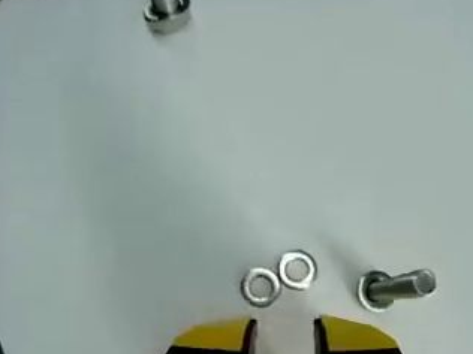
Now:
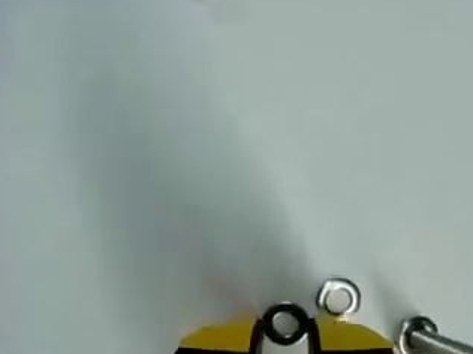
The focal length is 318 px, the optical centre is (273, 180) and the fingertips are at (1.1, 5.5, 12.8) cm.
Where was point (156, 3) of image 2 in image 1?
[127, 49]
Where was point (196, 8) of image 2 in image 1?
[160, 50]
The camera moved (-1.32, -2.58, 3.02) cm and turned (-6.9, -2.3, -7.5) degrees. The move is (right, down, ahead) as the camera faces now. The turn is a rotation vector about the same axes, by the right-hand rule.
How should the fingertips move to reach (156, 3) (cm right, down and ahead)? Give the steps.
In image 1: (127, 49)
Lens distortion: too large to triangulate
Depth ≈ 16.6 cm
Right of the camera ≈ -7.3 cm
Down from the camera ≈ -11.1 cm
Offset = (right, down, depth) − fingertips = (-7.3, -11.1, 16.6) − (1.1, 5.5, 12.8) = (-8.4, -16.6, 3.8) cm
Between the fingers? no
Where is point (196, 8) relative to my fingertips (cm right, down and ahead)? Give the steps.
In image 1: (160, 50)
Lens distortion: too large to triangulate
Depth ≈ 16.4 cm
Right of the camera ≈ -4.5 cm
Down from the camera ≈ -10.2 cm
Offset = (right, down, depth) − fingertips = (-4.5, -10.2, 16.4) − (1.1, 5.5, 12.8) = (-5.6, -15.7, 3.6) cm
Between the fingers? no
